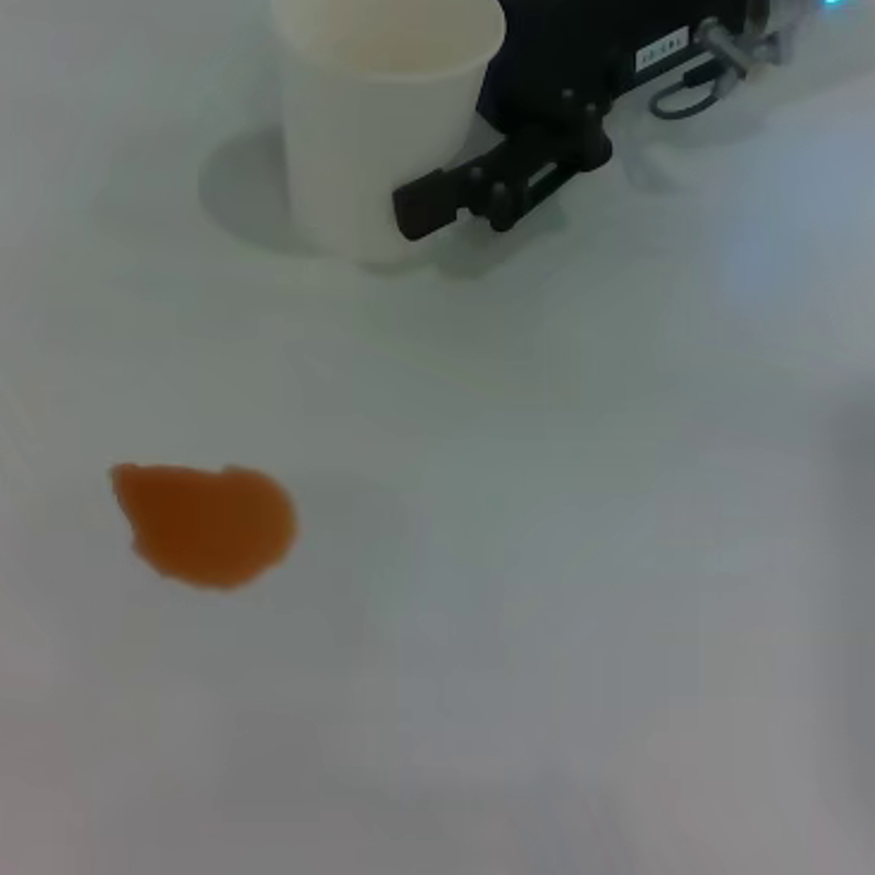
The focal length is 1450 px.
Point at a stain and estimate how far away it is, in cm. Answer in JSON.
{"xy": [211, 529], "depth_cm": 39.6}
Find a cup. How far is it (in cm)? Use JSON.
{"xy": [386, 39], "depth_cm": 46.8}
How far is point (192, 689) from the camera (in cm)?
35.9
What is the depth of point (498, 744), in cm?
35.5
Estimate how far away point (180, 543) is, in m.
0.39
